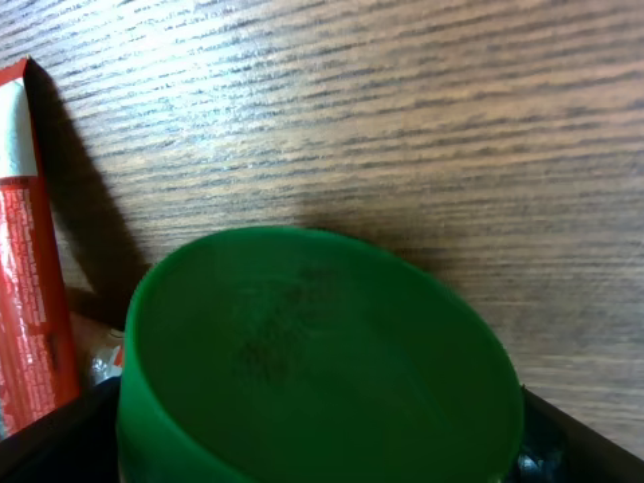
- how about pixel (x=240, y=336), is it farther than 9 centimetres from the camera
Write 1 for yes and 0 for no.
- 0
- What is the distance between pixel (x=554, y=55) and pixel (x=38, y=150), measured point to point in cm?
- 12.1 centimetres
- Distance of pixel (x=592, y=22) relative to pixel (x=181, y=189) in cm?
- 9.5 centimetres
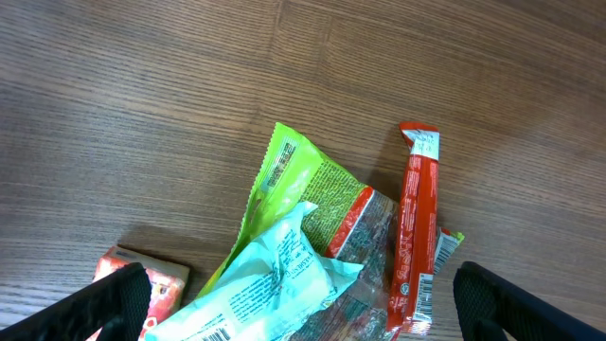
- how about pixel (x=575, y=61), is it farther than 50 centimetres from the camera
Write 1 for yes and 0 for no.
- 0
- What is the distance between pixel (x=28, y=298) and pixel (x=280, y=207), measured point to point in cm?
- 17.2 centimetres
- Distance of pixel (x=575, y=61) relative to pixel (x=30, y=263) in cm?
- 45.1 centimetres
